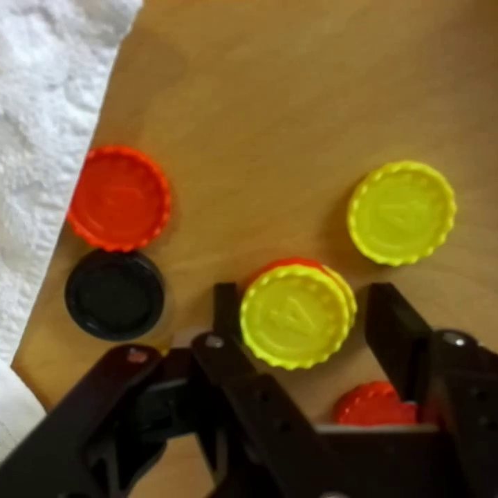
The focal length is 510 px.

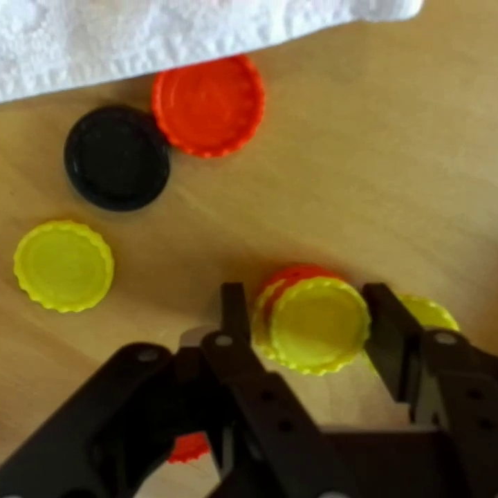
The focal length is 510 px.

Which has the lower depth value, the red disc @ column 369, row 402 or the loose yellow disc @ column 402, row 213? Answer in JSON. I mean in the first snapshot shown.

{"result": "loose yellow disc"}

